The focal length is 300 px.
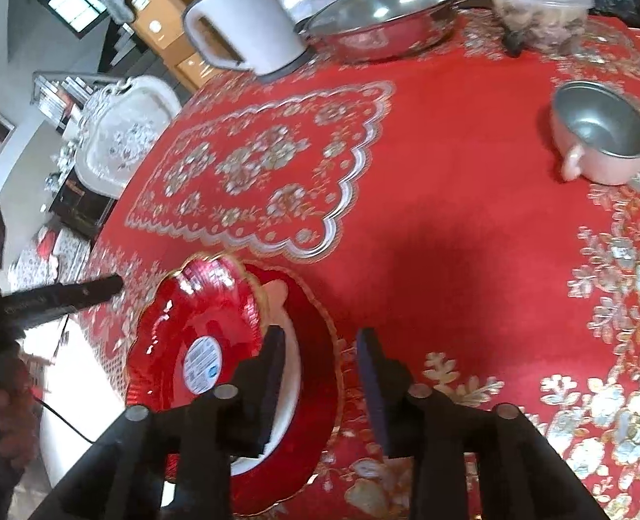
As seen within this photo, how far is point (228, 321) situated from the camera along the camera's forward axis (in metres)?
0.200

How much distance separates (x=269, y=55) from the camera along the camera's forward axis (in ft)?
1.587

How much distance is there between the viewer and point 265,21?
1.384ft

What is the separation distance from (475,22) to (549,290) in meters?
0.474

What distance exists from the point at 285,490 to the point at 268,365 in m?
0.115

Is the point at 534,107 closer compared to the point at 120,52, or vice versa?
the point at 534,107

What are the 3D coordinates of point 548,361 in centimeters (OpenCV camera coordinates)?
(15.1, 6.8, 14.8)

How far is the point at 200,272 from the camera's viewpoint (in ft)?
0.696

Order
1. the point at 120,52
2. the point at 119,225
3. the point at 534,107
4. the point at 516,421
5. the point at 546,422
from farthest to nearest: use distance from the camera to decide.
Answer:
the point at 120,52 → the point at 119,225 → the point at 534,107 → the point at 546,422 → the point at 516,421

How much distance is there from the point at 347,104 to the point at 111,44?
481.7cm

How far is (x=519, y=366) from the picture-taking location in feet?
0.517

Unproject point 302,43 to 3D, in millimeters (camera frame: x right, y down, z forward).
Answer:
(-34, -437, 489)

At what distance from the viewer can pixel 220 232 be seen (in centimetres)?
36.7

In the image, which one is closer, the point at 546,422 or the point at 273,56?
the point at 546,422

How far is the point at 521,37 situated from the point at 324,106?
30.9cm

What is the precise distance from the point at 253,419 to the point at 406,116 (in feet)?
1.088

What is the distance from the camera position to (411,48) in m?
0.341

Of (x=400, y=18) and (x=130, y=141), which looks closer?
(x=400, y=18)

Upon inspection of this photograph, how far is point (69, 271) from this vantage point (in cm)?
258.3

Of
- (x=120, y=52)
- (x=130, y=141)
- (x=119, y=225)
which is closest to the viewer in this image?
(x=119, y=225)

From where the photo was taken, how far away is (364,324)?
22.7 cm

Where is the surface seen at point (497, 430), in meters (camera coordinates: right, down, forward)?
(0.048, 0.046, 0.061)

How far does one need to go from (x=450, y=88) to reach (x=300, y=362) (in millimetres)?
339
